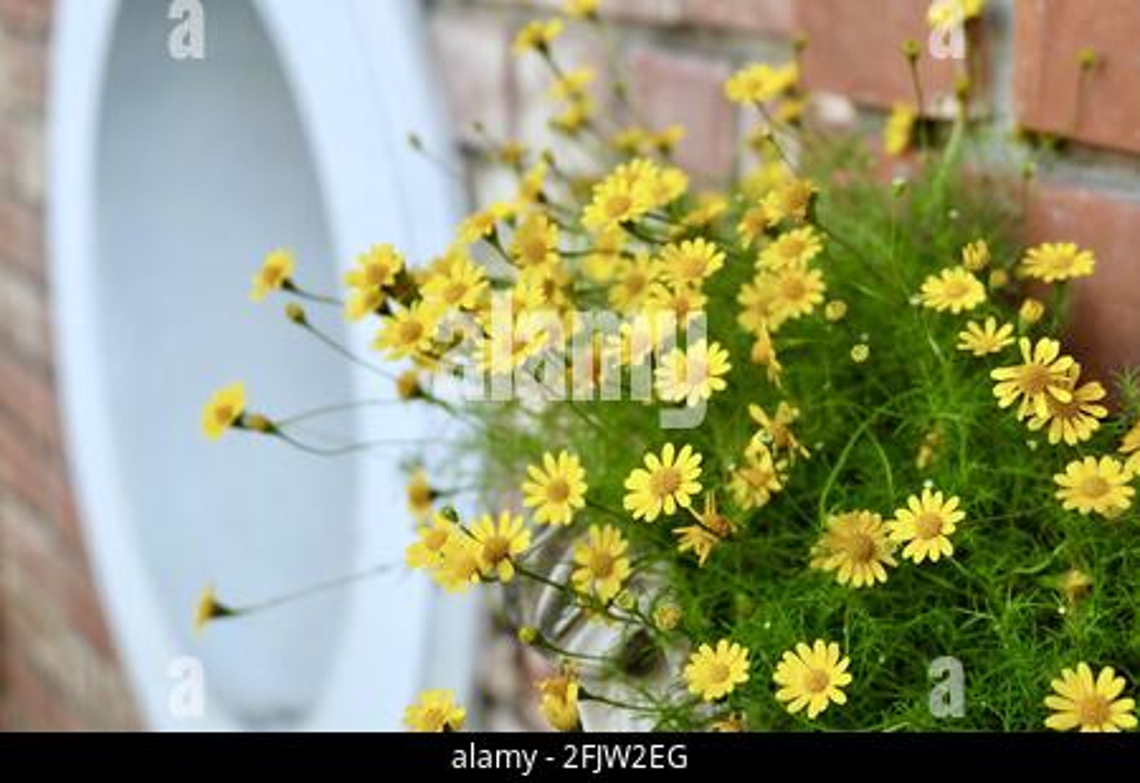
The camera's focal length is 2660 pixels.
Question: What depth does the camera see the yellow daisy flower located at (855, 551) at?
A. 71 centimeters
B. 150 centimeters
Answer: A.

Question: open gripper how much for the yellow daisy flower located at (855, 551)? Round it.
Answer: 2 centimeters

